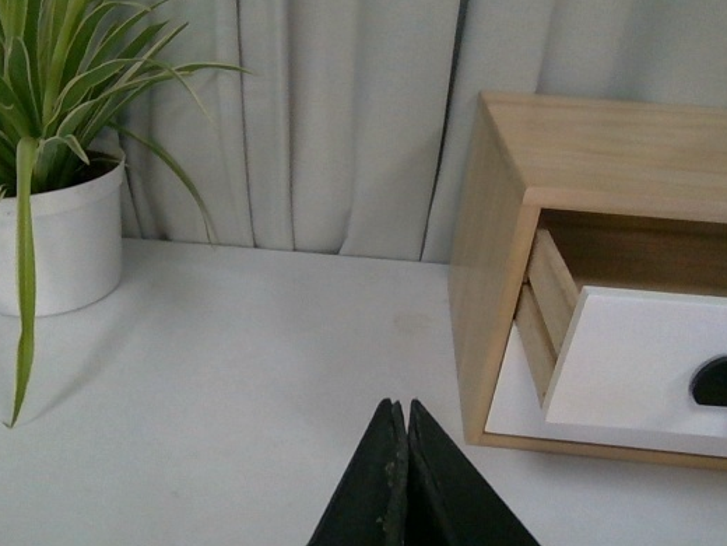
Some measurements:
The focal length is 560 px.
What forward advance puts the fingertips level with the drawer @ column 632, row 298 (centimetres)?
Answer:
around 13.2 centimetres
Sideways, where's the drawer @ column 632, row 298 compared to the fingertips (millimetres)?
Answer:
right: 116 millimetres
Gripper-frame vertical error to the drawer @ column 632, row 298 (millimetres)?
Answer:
down: 44 millimetres
